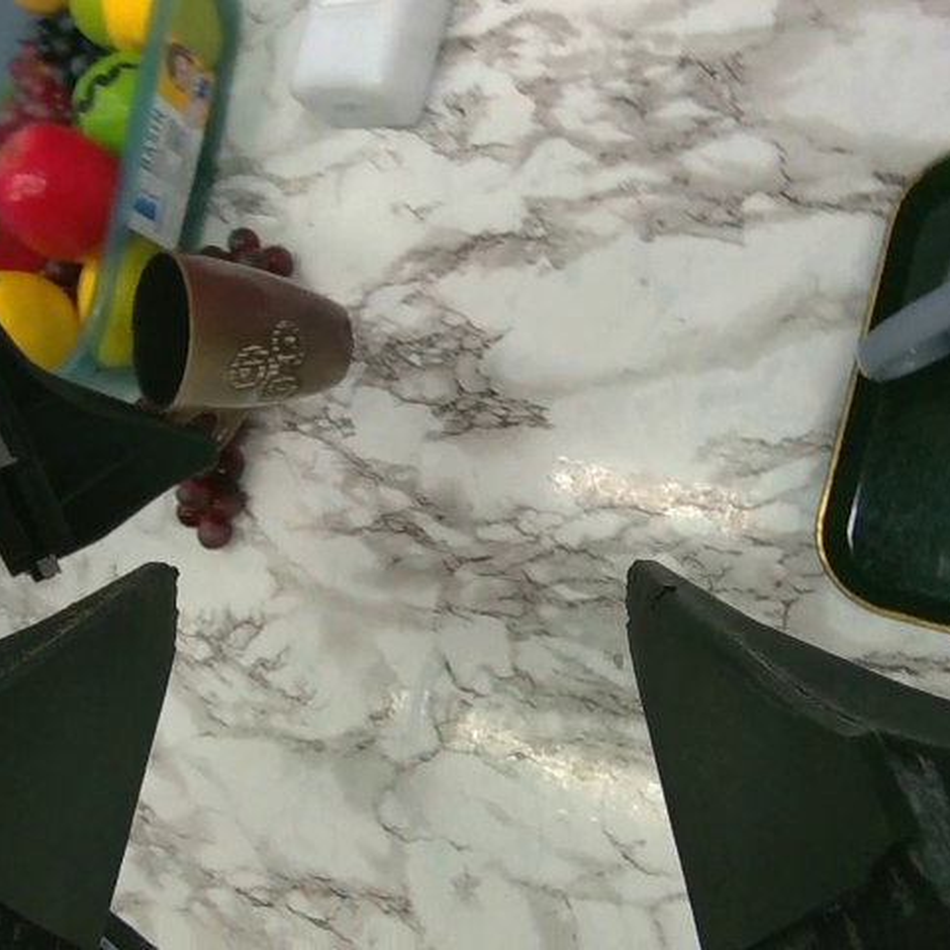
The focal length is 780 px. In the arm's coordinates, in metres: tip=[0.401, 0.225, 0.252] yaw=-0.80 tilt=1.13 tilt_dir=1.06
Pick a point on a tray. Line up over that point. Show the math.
Tray: pixel (921, 537)
Where the gripper would land: (689, 600)
Offset right in the picture ≈ 0.092 m
Offset up in the picture ≈ 0.022 m
Picture right, in the arm's axes = (cos(yaw), sin(yaw)) = (cos(-0.80), sin(-0.80)) = (0.697, -0.717)
Picture up, in the arm's axes = (-sin(yaw), cos(yaw)) = (0.717, 0.697)
Move = offset right × picture right + offset up × picture up = 0.092 × (0.697, -0.717) + 0.022 × (0.717, 0.697) = (0.080, -0.051) m
New position = tip + move = (0.401, 0.225) + (0.080, -0.051) = (0.481, 0.174) m
Distance to move = √(0.080² + (-0.051)²) = 0.095 m
Lined up before moving (within 0.02 m)? 0.095 ≥ 0.02, so no
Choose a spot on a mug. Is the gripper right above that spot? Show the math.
Mug: pixel (236, 357)
Where the gripper would land: (689, 600)
Offset right in the picture ≈ -0.138 m
Offset up in the picture ≈ 0.098 m
Picture right, in the arm's axes = (cos(yaw), sin(yaw)) = (cos(-0.80), sin(-0.80)) = (0.697, -0.717)
Picture up, in the arm's axes = (-sin(yaw), cos(yaw)) = (0.717, 0.697)
Move = offset right × picture right + offset up × picture up = -0.138 × (0.697, -0.717) + 0.098 × (0.717, 0.697) = (-0.026, 0.167) m
New position = tip + move = (0.401, 0.225) + (-0.026, 0.167) = (0.375, 0.392) m
Distance to move = √((-0.026)² + 0.167²) = 0.169 m
Lined up (within 0.02 m)? 0.169 ≥ 0.02, so no
